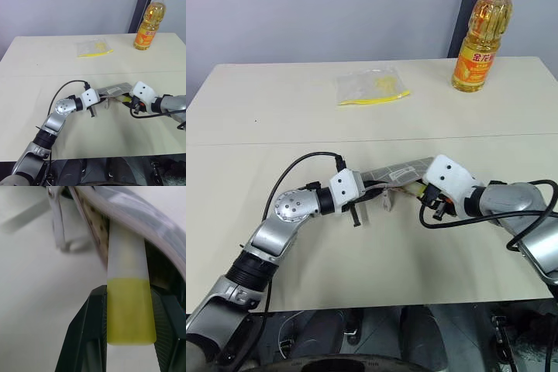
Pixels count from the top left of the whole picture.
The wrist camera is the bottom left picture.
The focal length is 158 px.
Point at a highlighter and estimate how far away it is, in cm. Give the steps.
Pixel: (127, 296)
Opposite edges: (107, 282), (149, 282)
Span in pixels = 149 - 107 = 42 px
True span ≈ 2.4 cm
Distance = focal length · true span / span in pixels = 158 · 2.4 / 42 = 9.0 cm
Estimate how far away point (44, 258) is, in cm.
15.4
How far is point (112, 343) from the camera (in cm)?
7.7
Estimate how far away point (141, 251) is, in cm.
10.0
